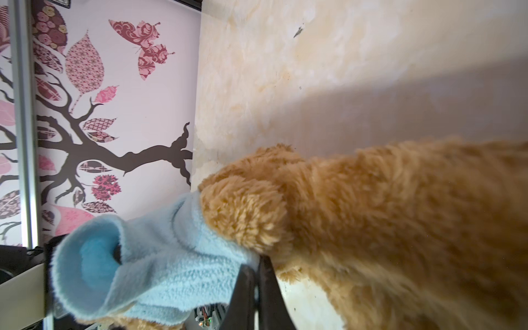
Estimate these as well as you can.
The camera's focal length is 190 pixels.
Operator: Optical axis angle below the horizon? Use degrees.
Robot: 32 deg.
